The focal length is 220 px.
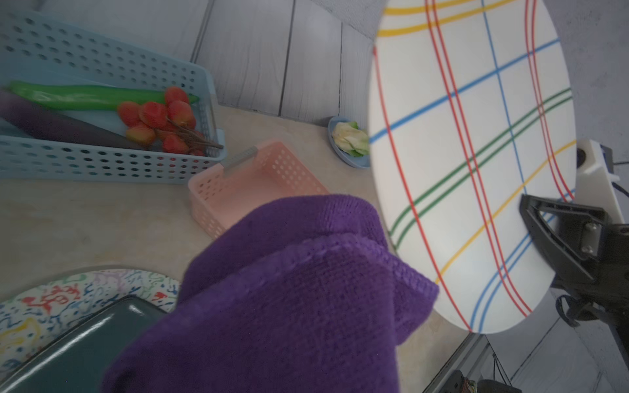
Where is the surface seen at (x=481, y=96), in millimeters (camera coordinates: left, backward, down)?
(-109, -148, -68)

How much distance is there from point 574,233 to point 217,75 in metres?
0.608

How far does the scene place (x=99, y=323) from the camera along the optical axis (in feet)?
0.876

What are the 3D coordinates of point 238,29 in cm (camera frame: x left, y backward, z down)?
(18.0, -48.7, -36.3)

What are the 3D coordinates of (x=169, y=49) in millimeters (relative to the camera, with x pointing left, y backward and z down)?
(289, -423, -280)

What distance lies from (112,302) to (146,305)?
0.038 m

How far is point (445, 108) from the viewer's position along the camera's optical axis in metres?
0.130

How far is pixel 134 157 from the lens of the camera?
1.053 feet

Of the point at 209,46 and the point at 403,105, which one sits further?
the point at 209,46

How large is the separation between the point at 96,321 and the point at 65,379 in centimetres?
5.3

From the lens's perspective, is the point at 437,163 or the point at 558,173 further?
the point at 558,173

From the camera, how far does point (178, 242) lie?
0.360 metres

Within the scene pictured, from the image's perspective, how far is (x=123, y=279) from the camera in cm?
30.0

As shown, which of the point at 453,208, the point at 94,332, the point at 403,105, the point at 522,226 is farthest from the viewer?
the point at 94,332

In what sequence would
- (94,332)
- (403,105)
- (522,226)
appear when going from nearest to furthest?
(403,105) < (522,226) < (94,332)

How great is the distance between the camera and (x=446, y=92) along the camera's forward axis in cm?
13.0

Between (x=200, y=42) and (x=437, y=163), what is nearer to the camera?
(x=437, y=163)

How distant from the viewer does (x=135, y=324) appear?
283mm

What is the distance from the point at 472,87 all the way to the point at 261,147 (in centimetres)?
34.8

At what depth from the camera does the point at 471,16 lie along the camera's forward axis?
13.6cm

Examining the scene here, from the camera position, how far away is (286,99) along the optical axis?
2.077ft

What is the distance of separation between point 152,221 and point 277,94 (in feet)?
1.422

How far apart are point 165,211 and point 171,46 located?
0.997ft
